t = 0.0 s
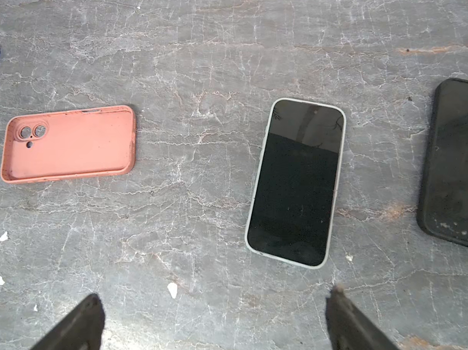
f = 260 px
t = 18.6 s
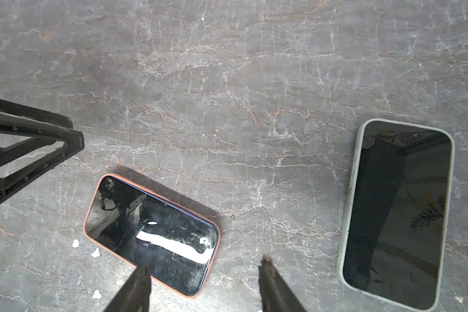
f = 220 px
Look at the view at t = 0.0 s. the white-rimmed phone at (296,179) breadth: 74 mm
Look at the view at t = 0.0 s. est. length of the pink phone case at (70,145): 156 mm
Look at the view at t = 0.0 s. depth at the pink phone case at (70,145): 296 mm
